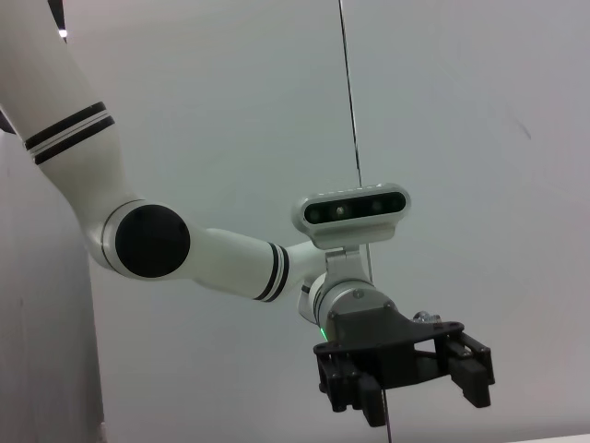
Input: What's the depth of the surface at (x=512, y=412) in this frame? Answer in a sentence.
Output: Along the camera's viewing axis, the surface at (x=512, y=412) is 800 mm out.
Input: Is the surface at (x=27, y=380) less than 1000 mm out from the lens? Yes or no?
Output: no
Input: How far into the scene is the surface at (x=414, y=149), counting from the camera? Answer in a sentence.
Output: The camera's distance to the surface at (x=414, y=149) comes out to 809 mm.
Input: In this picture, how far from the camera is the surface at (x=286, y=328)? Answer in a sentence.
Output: The z-distance from the camera to the surface at (x=286, y=328) is 817 mm.
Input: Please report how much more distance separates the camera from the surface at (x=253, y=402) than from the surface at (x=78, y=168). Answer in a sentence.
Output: The offset in depth of the surface at (x=253, y=402) relative to the surface at (x=78, y=168) is 369 mm.
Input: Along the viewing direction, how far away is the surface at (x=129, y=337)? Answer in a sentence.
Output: By my estimate, the surface at (x=129, y=337) is 828 mm from the camera.
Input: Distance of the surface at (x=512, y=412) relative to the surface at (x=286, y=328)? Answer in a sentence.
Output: In the real scene, the surface at (x=286, y=328) and the surface at (x=512, y=412) are separated by 341 mm, point to point.
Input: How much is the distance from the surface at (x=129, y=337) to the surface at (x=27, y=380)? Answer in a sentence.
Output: As the crow flies, the surface at (x=129, y=337) to the surface at (x=27, y=380) is 540 mm.
